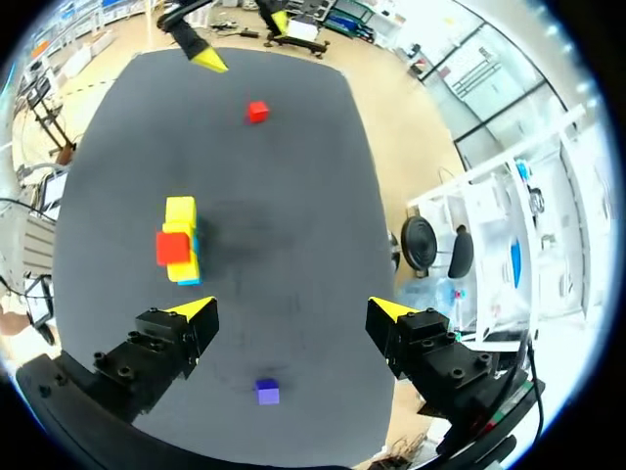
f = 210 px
Out of pixel (462, 282) and pixel (122, 182), the one further from the camera is pixel (462, 282).
Looking through the camera, pixel (152, 313) is about 2.6 in away.
Of pixel (418, 249) and pixel (242, 91), the one sitting further away is pixel (418, 249).
The distance between the camera and pixel (171, 244) comes out to 6.5 in.
Seen from the camera, pixel (249, 316) lies at a depth of 11.1 in.
